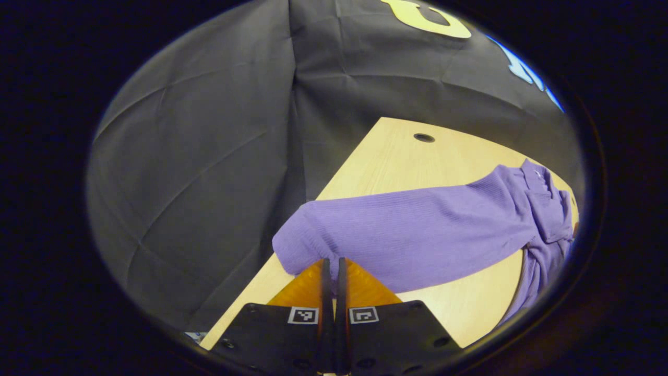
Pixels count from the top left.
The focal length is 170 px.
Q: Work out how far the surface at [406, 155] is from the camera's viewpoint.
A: about 12.3 inches
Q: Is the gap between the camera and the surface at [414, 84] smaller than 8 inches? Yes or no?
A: no
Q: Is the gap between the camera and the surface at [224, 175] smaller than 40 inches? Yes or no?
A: yes
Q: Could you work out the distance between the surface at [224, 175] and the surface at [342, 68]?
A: about 25.2 inches
